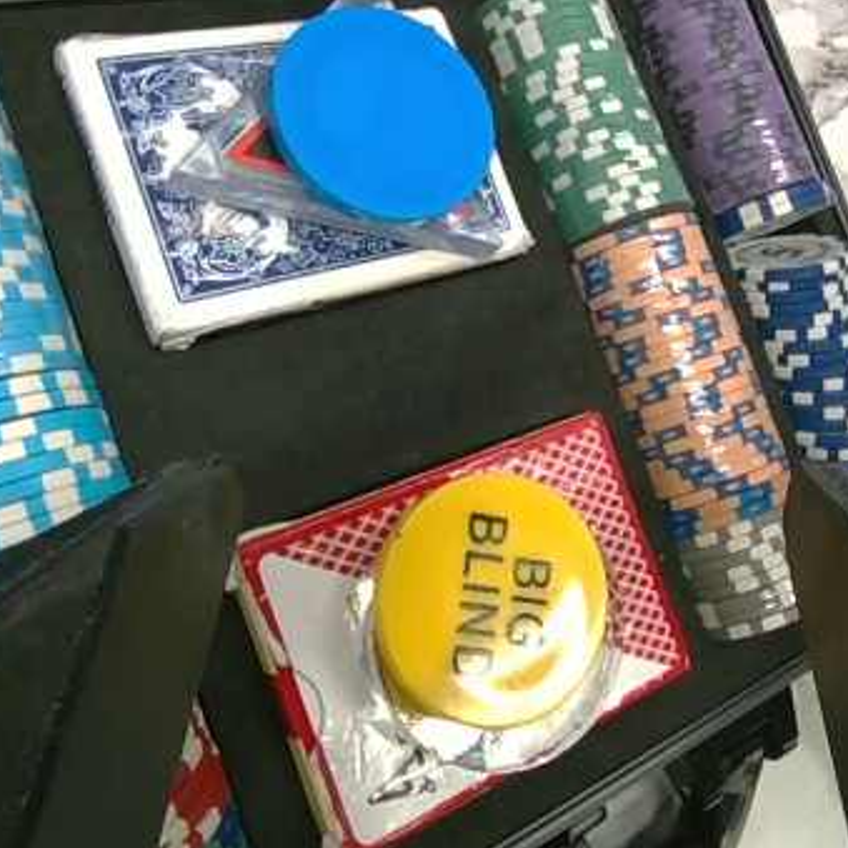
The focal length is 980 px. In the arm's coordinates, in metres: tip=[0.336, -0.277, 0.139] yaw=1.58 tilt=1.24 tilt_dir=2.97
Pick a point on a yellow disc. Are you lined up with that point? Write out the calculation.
Yellow disc: at (489, 576)
Spot straight below the gripper: (399, 529)
Error right in the picture ≈ 0.019 m
Error up in the picture ≈ -0.008 m
Picture right, in the arm's axes = (cos(yaw), sin(yaw)) = (cos(1.58), sin(1.58)) = (-0.009, 1.000)
Picture up, in the arm's axes = (-sin(yaw), cos(yaw)) = (-1.000, -0.009)
Move = error right * picture right + error up * picture up = 0.019 * (-0.009, 1.000) + (-0.008) * (-1.000, -0.009) = (0.008, 0.019) m
New position = tip + move = (0.336, -0.277) + (0.008, 0.019) = (0.344, -0.258) m
Length of the move = sqrt(0.008^2 + 0.019^2) = 0.021 m
Lined up (within 0.02 m)? 0.021 >= 0.02, so no
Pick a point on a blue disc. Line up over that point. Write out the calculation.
Blue disc: at (378, 106)
Spot straight below the gripper: (399, 529)
Error right in the picture ≈ -0.010 m
Error up in the picture ≈ 0.088 m
Picture right, in the arm's axes = (cos(yaw), sin(yaw)) = (cos(1.58), sin(1.58)) = (-0.009, 1.000)
Picture up, in the arm's axes = (-sin(yaw), cos(yaw)) = (-1.000, -0.009)
Move = error right * picture right + error up * picture up = -0.010 * (-0.009, 1.000) + 0.088 * (-1.000, -0.009) = (-0.088, -0.011) m
New position = tip + move = (0.336, -0.277) + (-0.088, -0.011) = (0.248, -0.288) m
Length of the move = sqrt((-0.088)^2 + (-0.011)^2) = 0.089 m
Lined up before moving (within 0.02 m)? 0.089 >= 0.02, so no
